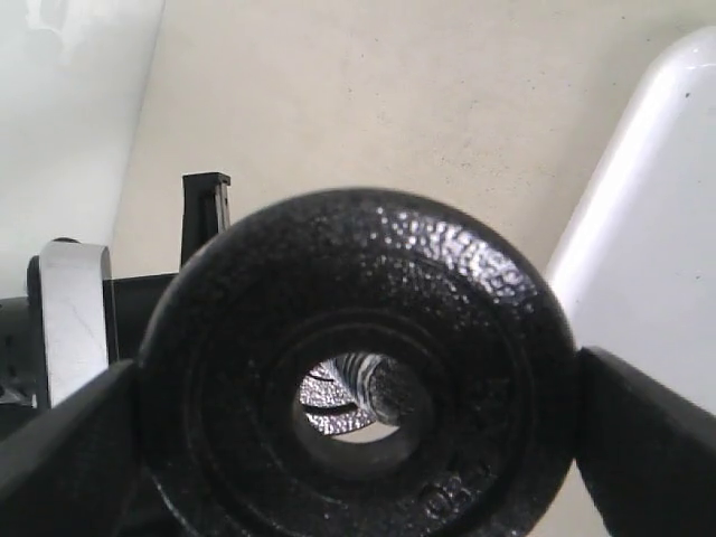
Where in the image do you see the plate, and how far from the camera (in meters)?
(358,280), 0.108 meters

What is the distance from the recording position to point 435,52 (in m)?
0.38

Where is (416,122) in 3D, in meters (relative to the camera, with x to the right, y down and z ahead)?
(0.043, -0.088, 0.392)

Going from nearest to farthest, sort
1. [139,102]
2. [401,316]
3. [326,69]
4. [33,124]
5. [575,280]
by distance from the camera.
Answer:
[401,316] → [575,280] → [326,69] → [33,124] → [139,102]

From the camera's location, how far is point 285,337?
11.0 cm

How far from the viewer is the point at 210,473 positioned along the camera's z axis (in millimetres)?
114

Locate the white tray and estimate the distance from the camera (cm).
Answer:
(660,224), 26.0 cm

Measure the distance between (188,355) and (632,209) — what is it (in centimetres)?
23.5

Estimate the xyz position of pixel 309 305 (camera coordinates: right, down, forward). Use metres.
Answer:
(-0.009, 0.012, 0.109)

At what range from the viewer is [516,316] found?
0.11 meters

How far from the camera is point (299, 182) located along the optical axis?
502 millimetres

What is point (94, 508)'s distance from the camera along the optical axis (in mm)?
95

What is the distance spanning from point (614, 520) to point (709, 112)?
0.21 meters

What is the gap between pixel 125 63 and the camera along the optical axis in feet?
2.68

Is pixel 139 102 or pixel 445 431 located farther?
pixel 139 102

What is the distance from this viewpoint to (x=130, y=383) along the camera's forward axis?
0.11 m

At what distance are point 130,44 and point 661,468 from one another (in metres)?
0.88

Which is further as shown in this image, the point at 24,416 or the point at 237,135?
the point at 237,135

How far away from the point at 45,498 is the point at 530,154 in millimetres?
292
